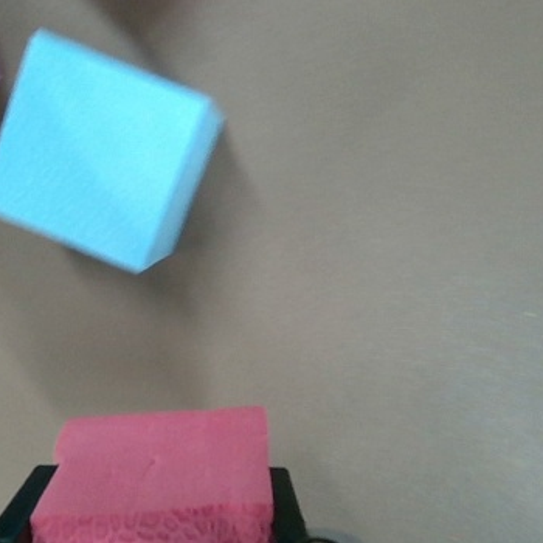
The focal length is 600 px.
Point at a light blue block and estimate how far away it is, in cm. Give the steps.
Position in the image: (104, 145)
Opposite edges: (62, 242), (133, 66)
Size in pixels = sqrt((133 - 62)^2 + (242 - 66)^2) = 190 px
Physical size ≈ 5.9 cm
Distance = focal length * physical size / size in pixels = 600 * 5.9 / 190 = 18.6 cm
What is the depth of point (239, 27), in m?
0.237
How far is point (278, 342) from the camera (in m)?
0.257
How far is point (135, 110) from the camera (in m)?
0.186
